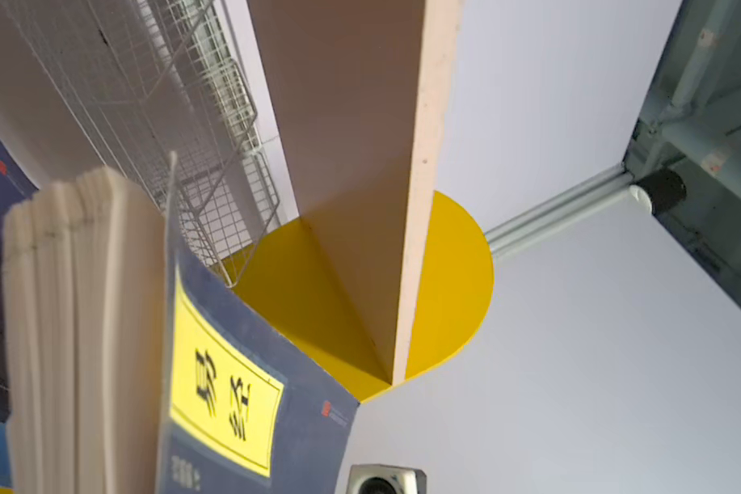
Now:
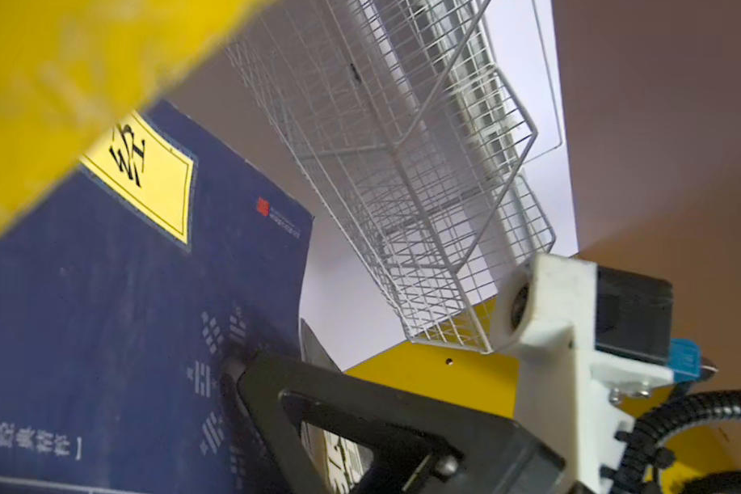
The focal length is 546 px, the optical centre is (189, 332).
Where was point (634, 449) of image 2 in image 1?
moved
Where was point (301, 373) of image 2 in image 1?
moved
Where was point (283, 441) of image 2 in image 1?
moved
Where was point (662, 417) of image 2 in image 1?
moved
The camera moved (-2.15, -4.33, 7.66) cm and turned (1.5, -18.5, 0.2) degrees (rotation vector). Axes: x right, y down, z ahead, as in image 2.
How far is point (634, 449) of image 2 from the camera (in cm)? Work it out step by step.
Match in image 1: it moved, so can't triangulate
Depth by eye ≈ 17.5 cm
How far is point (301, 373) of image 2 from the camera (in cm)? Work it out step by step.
Match in image 1: it moved, so can't triangulate
Depth by eye ≈ 17.1 cm
